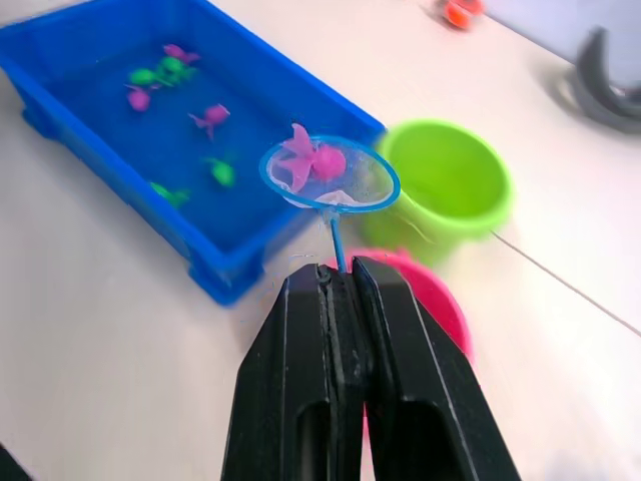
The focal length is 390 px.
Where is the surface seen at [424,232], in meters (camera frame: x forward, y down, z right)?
(0.296, -0.004, 0.078)

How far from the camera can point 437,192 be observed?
369mm

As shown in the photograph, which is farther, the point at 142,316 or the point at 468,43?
the point at 468,43

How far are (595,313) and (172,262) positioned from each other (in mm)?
376

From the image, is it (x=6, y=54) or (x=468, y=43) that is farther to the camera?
(x=468, y=43)

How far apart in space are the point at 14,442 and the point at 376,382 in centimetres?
27.0

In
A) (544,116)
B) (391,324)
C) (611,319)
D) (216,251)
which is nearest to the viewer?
(391,324)

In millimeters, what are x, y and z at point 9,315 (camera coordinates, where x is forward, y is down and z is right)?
(264, 53, -213)

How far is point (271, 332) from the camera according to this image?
67 mm

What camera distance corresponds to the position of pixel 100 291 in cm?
28.4

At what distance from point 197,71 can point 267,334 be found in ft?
1.316

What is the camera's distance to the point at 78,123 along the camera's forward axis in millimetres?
281

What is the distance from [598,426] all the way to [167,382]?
0.324m

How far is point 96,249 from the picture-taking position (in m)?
0.300

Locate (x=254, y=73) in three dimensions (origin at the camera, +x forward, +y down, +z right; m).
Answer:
(0.375, -0.158, -0.064)

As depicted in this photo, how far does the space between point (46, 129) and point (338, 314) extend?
0.364 m

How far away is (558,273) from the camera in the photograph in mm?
373

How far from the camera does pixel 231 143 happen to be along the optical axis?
35.9 cm

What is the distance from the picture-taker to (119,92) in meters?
0.368

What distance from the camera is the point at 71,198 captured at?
31.6cm

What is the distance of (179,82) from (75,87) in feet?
0.307

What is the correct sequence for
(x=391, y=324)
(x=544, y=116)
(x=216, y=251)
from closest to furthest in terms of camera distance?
(x=391, y=324)
(x=216, y=251)
(x=544, y=116)

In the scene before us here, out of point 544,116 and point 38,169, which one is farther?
point 544,116
